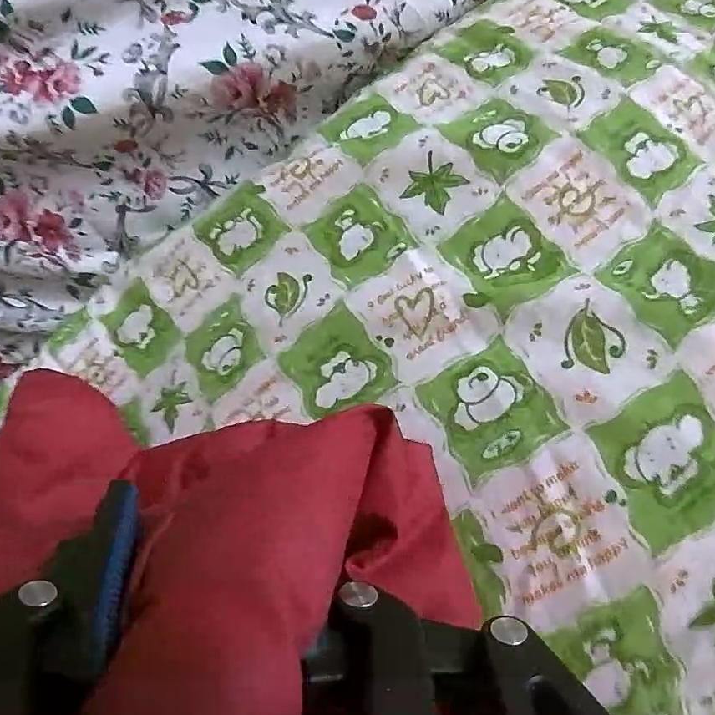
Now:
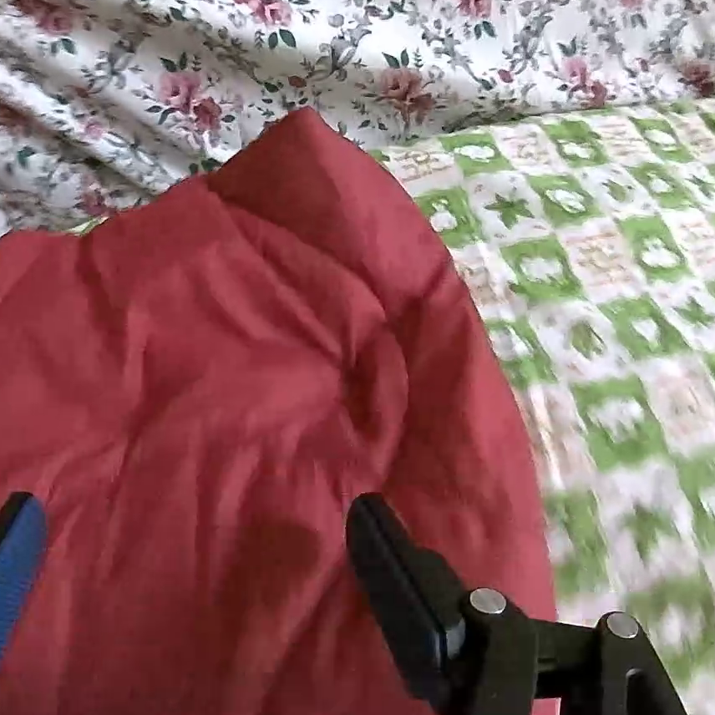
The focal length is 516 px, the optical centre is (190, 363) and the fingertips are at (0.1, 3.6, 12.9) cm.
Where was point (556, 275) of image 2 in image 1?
[525, 253]
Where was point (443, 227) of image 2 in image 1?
[358, 249]
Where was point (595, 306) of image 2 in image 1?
[592, 279]
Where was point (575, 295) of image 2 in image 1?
[559, 272]
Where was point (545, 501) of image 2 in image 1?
[579, 619]
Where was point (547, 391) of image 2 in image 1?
[556, 450]
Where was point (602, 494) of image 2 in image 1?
[664, 588]
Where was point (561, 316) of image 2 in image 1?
[549, 315]
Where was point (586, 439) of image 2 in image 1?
[626, 507]
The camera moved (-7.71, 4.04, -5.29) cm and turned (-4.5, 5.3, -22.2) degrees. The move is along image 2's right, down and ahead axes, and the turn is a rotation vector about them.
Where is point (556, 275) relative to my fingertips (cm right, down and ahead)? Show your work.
In image 1: (525, 253)
Lens distortion: too large to triangulate
Depth by eye ≈ 21.8 cm
Right of the camera ≈ 19.2 cm
Down from the camera ≈ -4.6 cm
Offset = (right, down, depth) − fingertips = (19.2, -4.6, 21.8) − (0.1, 3.6, 12.9) = (19.1, -8.2, 8.9) cm
Between the fingers? no
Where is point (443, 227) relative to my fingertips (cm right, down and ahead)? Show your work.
In image 1: (358, 249)
Lens distortion: too large to triangulate
Depth by eye ≈ 26.3 cm
Right of the camera ≈ 14.5 cm
Down from the camera ≈ -7.8 cm
Offset = (right, down, depth) − fingertips = (14.5, -7.8, 26.3) − (0.1, 3.6, 12.9) = (14.4, -11.4, 13.4) cm
Between the fingers? no
